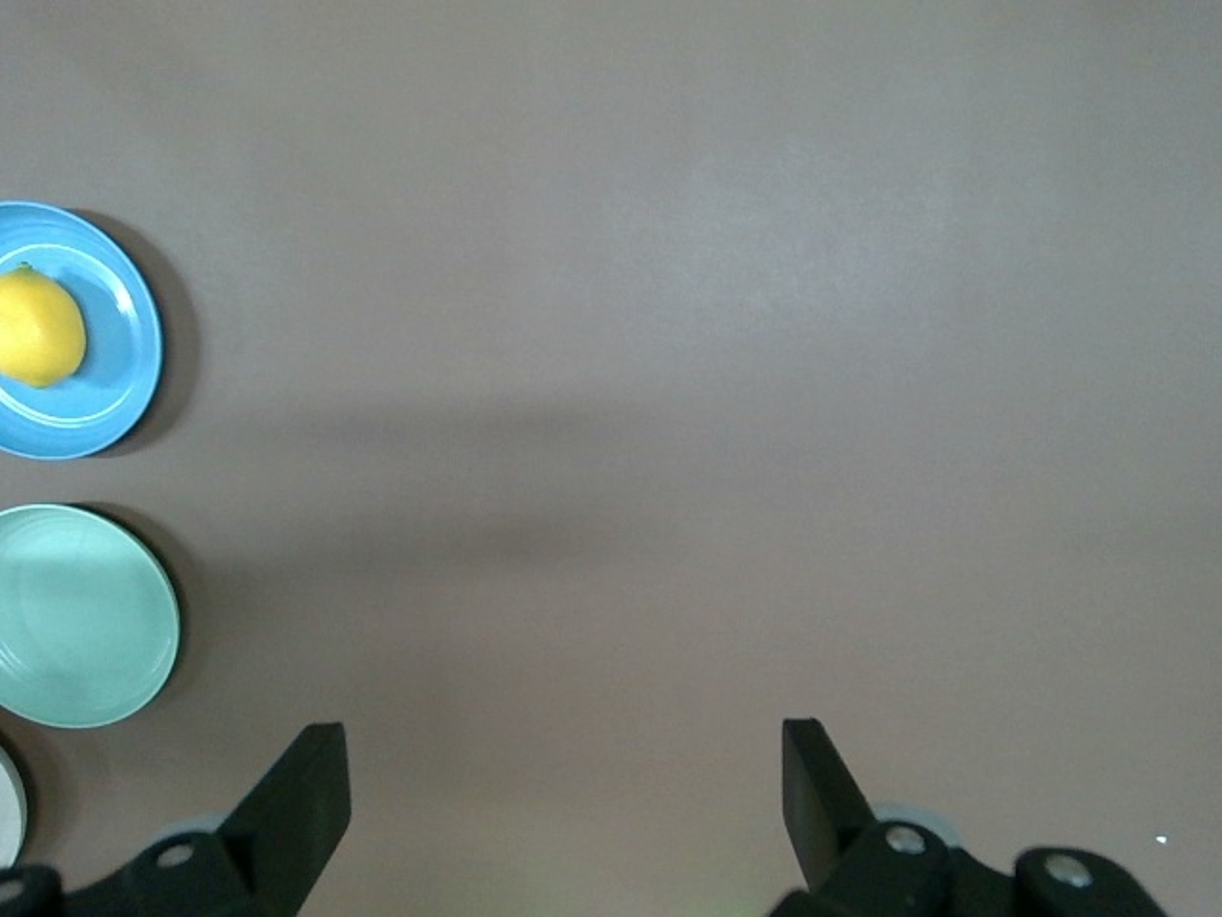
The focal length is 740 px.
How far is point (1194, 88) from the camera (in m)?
0.520
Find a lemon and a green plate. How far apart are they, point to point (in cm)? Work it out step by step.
Lemon: at (41, 314), depth ~ 52.5 cm
Green plate: at (86, 593), depth ~ 61.0 cm
Gap across the image ~ 21.7 cm
Depth gap = 61.0 - 52.5 = 8.5 cm
Total distance = sqrt(gap across the image**2 + depth gap**2) = sqrt(21.7**2 + 8.5**2) = 23.3 cm
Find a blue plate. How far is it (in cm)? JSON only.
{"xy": [69, 419], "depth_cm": 58.8}
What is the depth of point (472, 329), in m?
0.571
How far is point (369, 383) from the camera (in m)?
0.582
